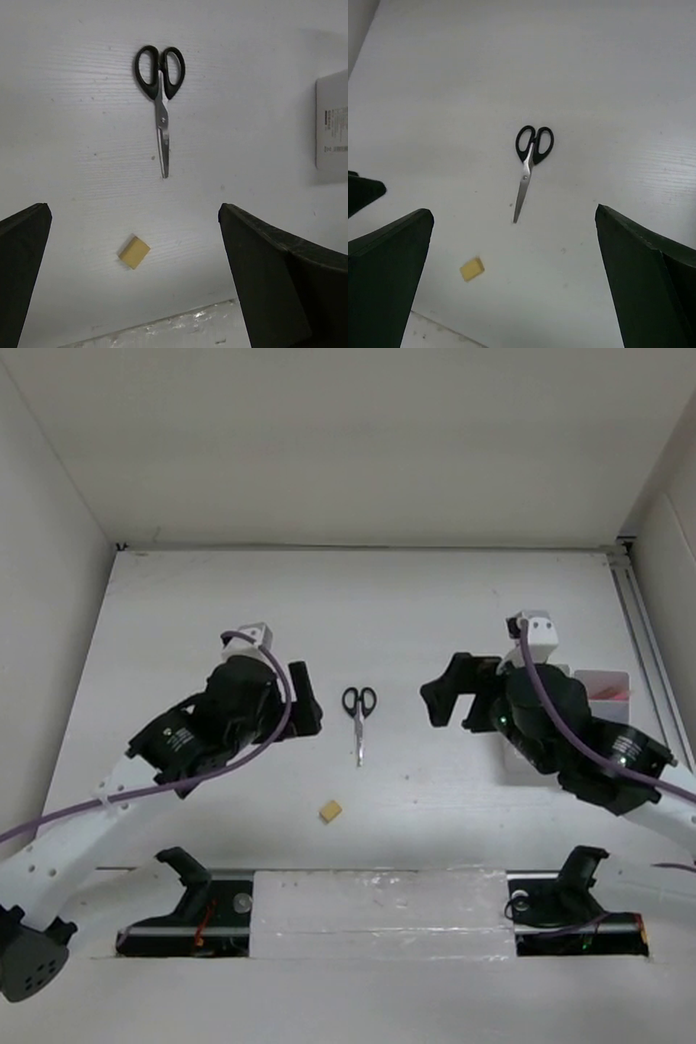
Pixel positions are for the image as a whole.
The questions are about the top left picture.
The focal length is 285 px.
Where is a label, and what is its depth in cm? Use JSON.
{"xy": [345, 125], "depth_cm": 39.2}
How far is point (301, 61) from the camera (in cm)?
42.0
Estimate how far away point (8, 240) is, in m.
0.105
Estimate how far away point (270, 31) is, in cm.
39.7
